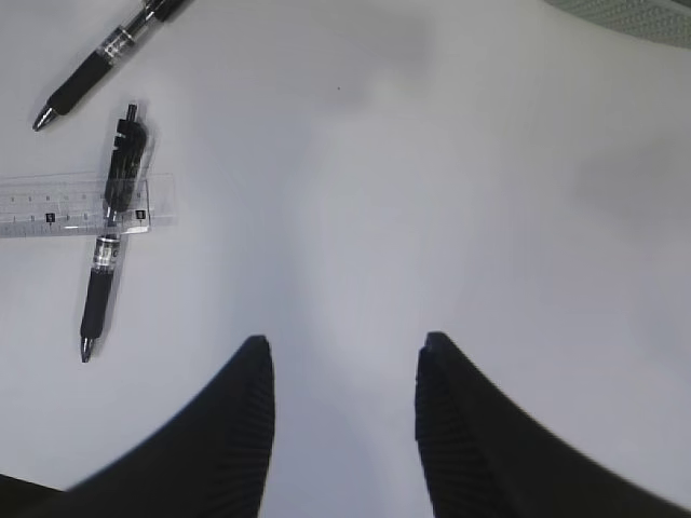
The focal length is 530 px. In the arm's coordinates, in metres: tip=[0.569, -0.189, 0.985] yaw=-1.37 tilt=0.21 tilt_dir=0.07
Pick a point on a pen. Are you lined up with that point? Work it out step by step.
Pen: pixel (131, 140)
Going straight down, the gripper lands at: (327, 210)
Gap right in the picture ≈ -0.106 m
Gap up in the picture ≈ 0.041 m
Picture right, in the arm's axes = (cos(yaw), sin(yaw)) = (cos(-1.37), sin(-1.37)) = (0.199, -0.980)
Picture up, in the arm's axes = (-sin(yaw), cos(yaw)) = (0.980, 0.199)
Move = gap right × picture right + gap up × picture up = -0.106 × (0.199, -0.980) + 0.041 × (0.980, 0.199) = (0.019, 0.112) m
New position = tip + move = (0.569, -0.189) + (0.019, 0.112) = (0.588, -0.077) m
Distance to move = √(0.019² + 0.112²) = 0.114 m
Lined up (within 0.02 m)? 0.114 ≥ 0.02, so no
